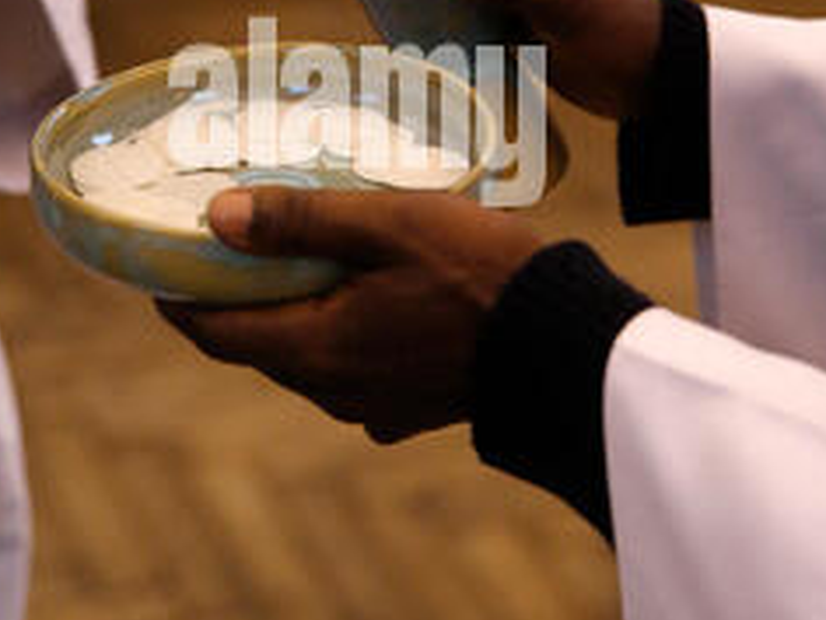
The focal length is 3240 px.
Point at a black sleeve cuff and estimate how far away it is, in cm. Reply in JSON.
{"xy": [554, 376], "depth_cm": 116.2}
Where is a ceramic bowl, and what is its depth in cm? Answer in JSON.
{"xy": [197, 246], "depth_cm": 110.9}
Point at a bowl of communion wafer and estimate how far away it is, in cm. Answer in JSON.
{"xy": [246, 138], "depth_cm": 117.3}
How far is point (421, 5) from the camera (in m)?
1.256
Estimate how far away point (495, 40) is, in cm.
129.1
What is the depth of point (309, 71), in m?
1.207
